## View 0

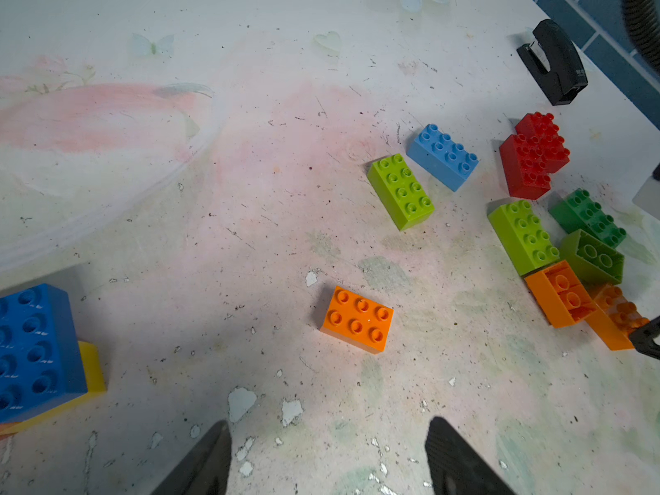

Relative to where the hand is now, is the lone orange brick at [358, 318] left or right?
Right.

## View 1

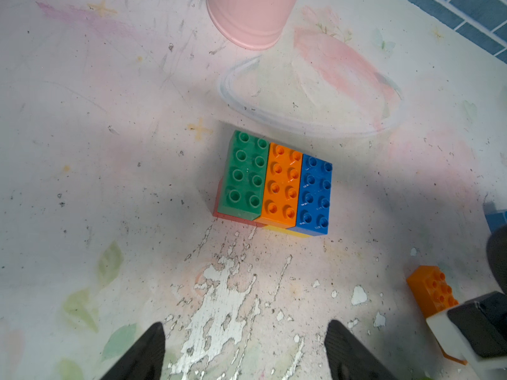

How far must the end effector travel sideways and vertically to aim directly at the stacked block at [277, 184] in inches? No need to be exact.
Right 1 inch, then up 1 inch.

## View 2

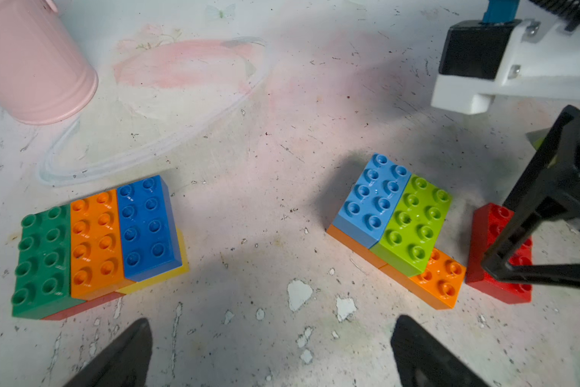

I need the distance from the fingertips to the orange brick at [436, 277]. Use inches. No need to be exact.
6 inches.

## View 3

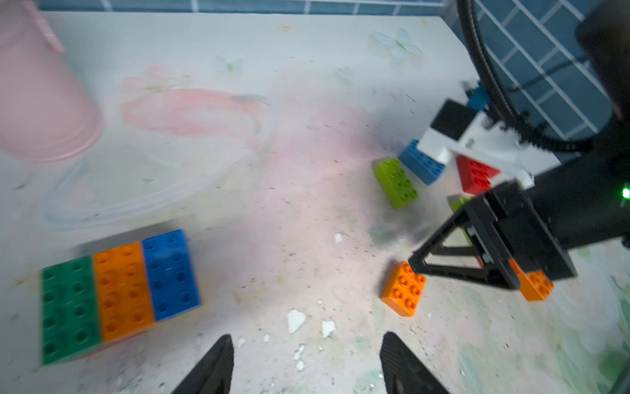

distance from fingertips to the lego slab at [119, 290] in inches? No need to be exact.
6 inches.

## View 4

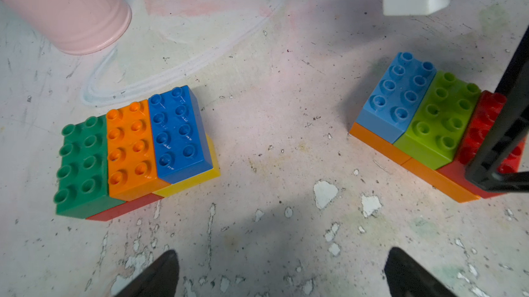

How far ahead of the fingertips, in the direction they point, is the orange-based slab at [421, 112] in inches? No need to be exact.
3 inches.

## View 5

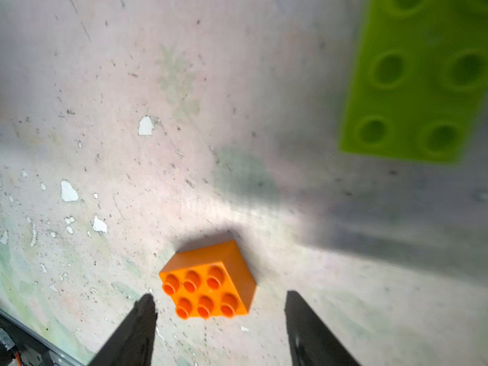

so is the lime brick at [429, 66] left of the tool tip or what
No.

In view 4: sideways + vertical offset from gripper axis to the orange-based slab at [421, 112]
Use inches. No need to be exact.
Right 4 inches, then up 1 inch.

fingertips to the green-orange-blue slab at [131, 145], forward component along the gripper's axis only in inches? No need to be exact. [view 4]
3 inches.

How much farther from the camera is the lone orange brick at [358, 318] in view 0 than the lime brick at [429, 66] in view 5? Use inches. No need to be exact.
6 inches.

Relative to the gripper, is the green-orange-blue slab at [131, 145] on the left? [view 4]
Yes.

